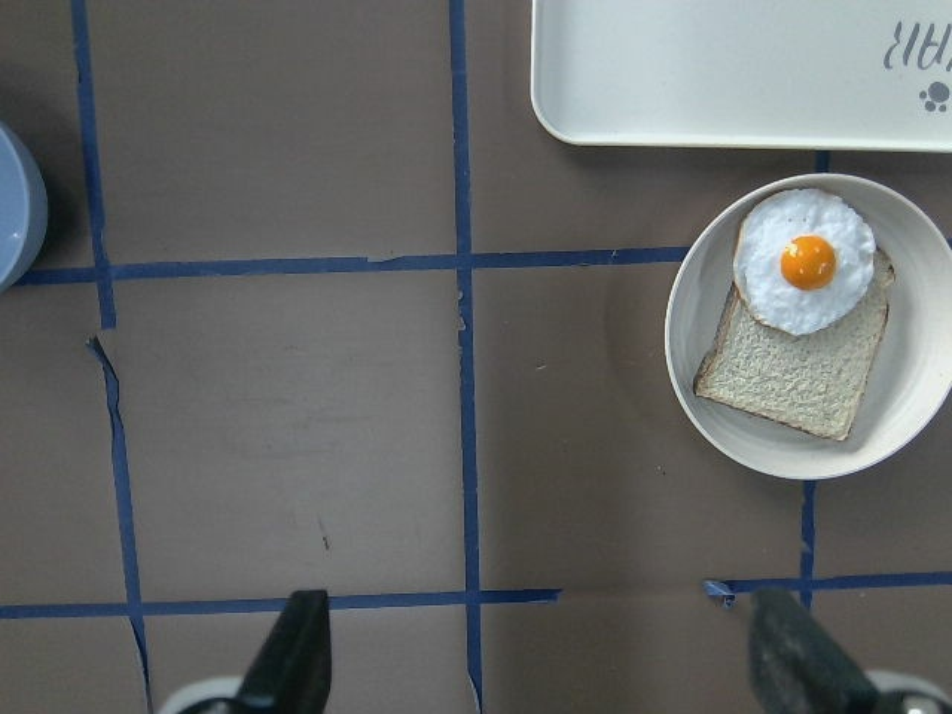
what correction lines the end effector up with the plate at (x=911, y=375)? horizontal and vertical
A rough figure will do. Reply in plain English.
Depth aside, aligning with the plate at (x=911, y=375) needs a move of 28 centimeters to the right and 1 centimeter up.
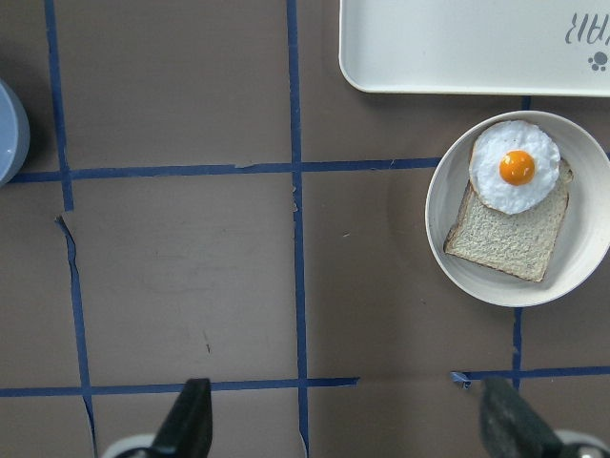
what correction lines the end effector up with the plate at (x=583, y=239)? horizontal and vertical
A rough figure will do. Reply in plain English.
Depth aside, aligning with the plate at (x=583, y=239) needs a move of 28 centimeters to the right and 1 centimeter up.
